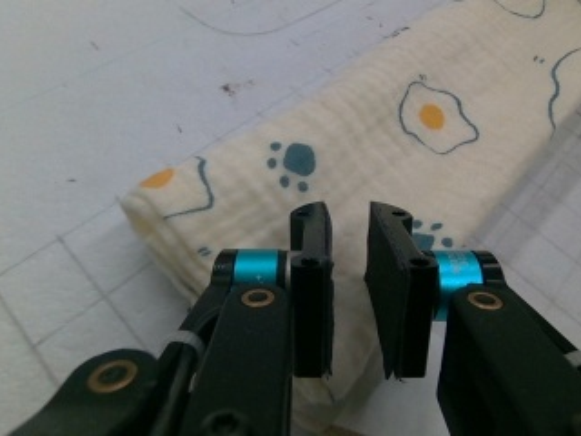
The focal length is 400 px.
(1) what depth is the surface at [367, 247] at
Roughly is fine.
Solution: 10 cm
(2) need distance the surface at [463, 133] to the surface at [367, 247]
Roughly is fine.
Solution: 7 cm
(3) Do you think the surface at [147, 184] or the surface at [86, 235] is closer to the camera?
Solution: the surface at [147, 184]
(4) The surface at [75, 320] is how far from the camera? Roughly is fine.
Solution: 11 cm
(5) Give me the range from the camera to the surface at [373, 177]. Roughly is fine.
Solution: 12 cm
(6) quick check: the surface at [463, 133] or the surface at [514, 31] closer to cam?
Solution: the surface at [463, 133]
